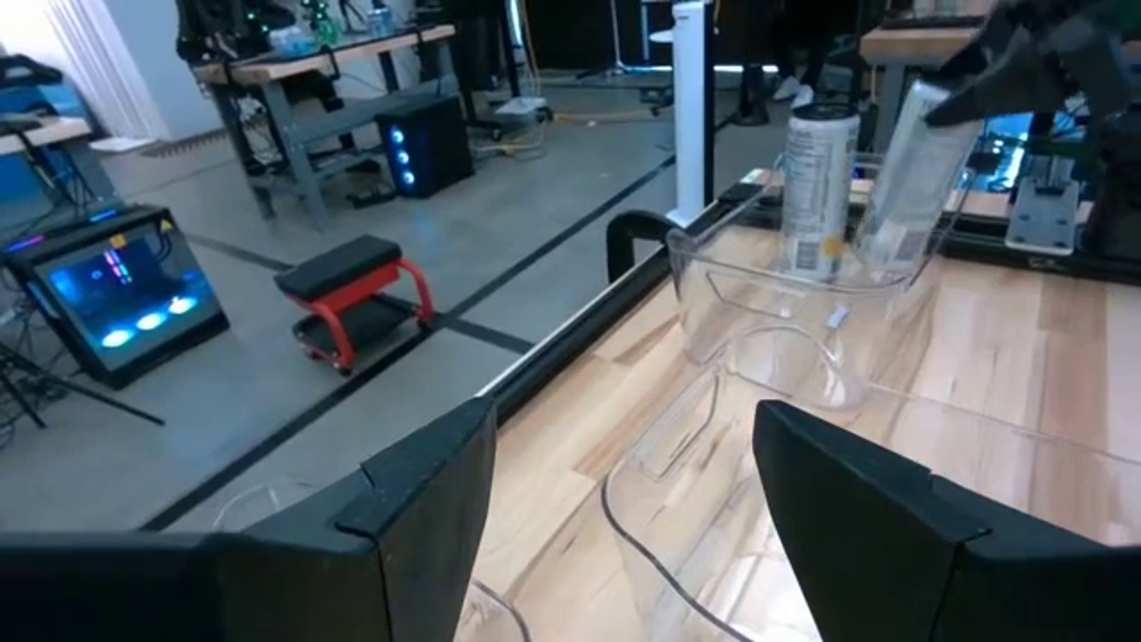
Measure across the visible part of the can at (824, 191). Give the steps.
Physical size ~ 5.6 cm
Edge pixels: (786, 186), (847, 194)
Size in the image = sqrt((847 - 786)**2 + (194 - 186)**2) = 62 px
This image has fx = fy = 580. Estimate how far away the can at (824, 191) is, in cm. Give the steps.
Distance from the camera = focal length * physical size / size in the image = 580 * 5.6 / 62 = 52.4 cm
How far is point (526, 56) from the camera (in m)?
5.264
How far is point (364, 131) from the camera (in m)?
4.021
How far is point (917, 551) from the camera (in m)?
0.063
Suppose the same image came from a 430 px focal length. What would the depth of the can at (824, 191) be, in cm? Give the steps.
Distance from the camera = focal length * physical size / size in the image = 430 * 5.6 / 62 = 38.8 cm
